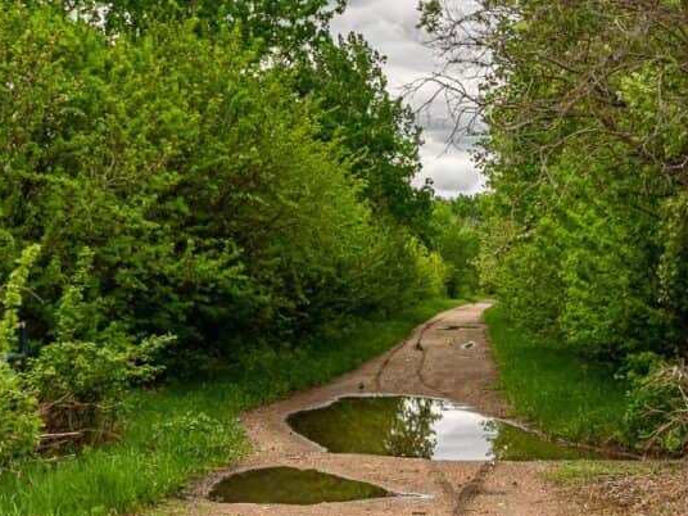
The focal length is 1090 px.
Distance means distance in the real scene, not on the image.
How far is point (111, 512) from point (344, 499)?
2625mm

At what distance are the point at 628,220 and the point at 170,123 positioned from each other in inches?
306

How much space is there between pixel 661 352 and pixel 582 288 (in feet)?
5.06

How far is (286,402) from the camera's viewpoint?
22.0 meters

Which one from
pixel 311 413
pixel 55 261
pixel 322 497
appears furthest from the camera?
pixel 311 413

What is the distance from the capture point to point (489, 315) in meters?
55.9

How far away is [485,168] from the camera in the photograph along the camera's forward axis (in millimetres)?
15534

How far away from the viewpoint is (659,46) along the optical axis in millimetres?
11309

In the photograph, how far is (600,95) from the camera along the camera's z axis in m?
11.8

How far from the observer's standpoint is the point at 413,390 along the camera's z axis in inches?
964

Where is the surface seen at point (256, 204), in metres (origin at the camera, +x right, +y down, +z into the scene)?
(-1.69, -1.03, 21.32)

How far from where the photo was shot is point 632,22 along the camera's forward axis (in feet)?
36.8

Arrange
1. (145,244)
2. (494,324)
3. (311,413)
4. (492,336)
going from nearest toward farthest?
(145,244)
(311,413)
(492,336)
(494,324)

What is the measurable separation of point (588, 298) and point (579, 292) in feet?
0.93

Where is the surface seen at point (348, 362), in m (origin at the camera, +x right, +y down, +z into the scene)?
(0.13, 2.88, 30.19)

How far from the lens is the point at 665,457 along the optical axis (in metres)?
13.9

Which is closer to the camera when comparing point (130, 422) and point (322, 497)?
point (322, 497)

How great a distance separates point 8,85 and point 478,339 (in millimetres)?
28323

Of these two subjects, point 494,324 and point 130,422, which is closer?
point 130,422

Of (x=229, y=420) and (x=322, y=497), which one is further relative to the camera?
(x=229, y=420)

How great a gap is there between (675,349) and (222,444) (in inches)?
239

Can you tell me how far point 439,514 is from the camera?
9896mm

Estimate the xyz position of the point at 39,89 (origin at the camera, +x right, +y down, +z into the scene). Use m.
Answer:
(-4.04, -2.24, 14.75)
